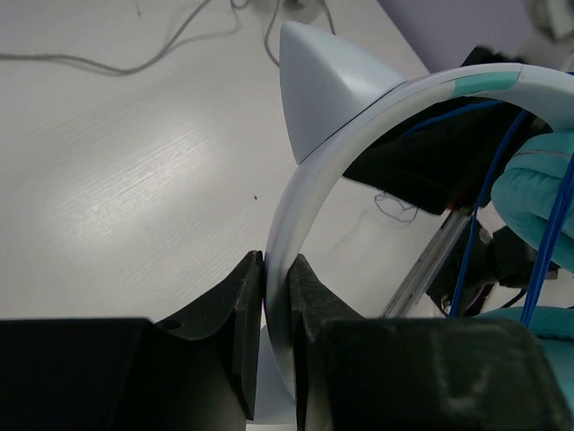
Which is nearer to us in this shot, pixel column 463, row 128 or pixel column 267, row 65?
=> Pixel column 463, row 128
How far away from the viewer does pixel column 499, row 243 sit, in cm?
=> 48.7 cm
Can you see whether pixel column 25, row 352 or pixel column 57, row 142 is farther from the camera?
=> Pixel column 57, row 142
Estimate the camera's range to pixel column 378, row 289. Answer in cm.
=> 49.3 cm
What's the distance from my viewpoint to pixel column 325, row 263, in cm?
=> 46.3 cm
Not the pixel distance, the real one: how far is pixel column 57, row 142 from pixel column 499, row 243, in cm?
=> 55.5 cm
